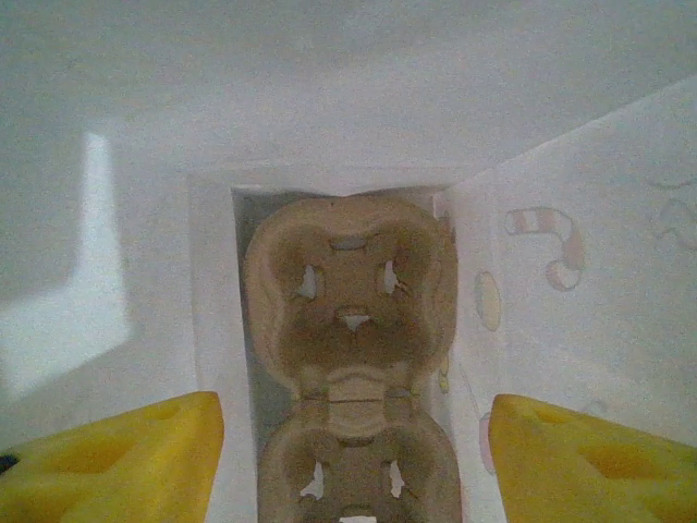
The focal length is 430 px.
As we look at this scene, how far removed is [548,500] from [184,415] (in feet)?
0.211

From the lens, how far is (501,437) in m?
0.087

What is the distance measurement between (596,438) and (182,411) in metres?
0.073

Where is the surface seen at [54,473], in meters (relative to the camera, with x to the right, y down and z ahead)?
(-0.043, 0.031, 0.062)

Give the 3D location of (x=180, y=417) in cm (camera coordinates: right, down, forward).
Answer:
(-3.1, 2.9, 7.7)

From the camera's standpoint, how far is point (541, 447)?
0.069 metres

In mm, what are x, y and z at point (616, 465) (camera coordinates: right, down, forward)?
(45, 35, 71)

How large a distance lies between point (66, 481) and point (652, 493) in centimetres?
8.1

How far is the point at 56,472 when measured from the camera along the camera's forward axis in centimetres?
6.3

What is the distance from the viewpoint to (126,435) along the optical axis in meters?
0.072

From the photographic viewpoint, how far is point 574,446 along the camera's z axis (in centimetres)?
6.8

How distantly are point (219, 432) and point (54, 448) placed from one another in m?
0.033

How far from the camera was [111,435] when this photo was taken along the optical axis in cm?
7.2

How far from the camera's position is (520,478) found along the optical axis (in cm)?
7.8

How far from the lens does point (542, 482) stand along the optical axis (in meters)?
0.069

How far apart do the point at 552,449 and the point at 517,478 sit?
1.6cm

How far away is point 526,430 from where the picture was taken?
7.5cm
